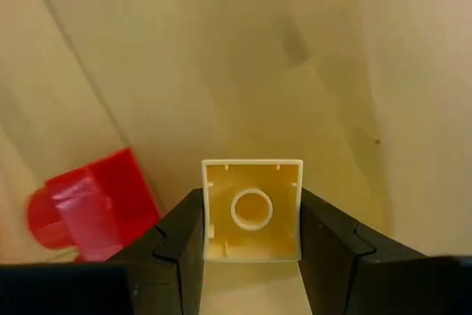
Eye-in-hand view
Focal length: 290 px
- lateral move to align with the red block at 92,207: left: 6cm
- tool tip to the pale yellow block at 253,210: 1cm
